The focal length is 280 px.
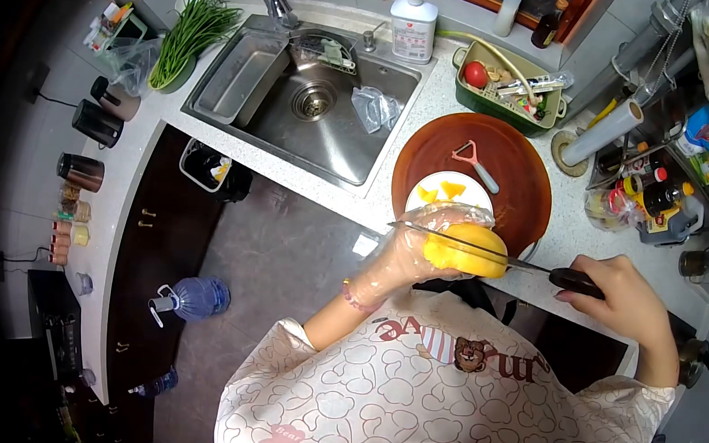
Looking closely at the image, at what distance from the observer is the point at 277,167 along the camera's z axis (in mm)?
723

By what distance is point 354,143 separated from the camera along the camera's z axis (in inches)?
36.86

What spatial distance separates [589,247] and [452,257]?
24.96 inches

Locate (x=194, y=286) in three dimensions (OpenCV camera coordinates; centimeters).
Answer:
(-83.2, 33.7, 123.8)

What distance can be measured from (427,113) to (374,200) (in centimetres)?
27.7

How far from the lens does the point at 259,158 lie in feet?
2.404

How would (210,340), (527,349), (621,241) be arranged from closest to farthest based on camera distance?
(527,349)
(621,241)
(210,340)

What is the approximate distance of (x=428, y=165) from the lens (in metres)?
0.631

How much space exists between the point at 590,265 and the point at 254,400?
1.037ft

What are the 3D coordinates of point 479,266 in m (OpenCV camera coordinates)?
(0.123, 0.046, 0.256)

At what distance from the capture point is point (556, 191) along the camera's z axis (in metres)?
0.606

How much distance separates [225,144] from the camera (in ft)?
2.484

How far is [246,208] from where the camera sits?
1.554m

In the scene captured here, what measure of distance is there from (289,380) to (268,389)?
0.028m

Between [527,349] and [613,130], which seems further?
[613,130]

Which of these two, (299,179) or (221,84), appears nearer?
(299,179)

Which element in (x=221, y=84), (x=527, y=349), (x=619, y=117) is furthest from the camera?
(x=221, y=84)

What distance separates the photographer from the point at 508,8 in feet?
1.465

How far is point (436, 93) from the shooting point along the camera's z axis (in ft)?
2.247

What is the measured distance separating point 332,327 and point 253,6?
3.824 feet

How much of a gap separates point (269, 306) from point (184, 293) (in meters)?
0.486

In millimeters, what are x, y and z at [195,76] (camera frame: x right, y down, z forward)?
(-627, -534, 834)

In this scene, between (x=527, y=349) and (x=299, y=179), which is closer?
(x=527, y=349)
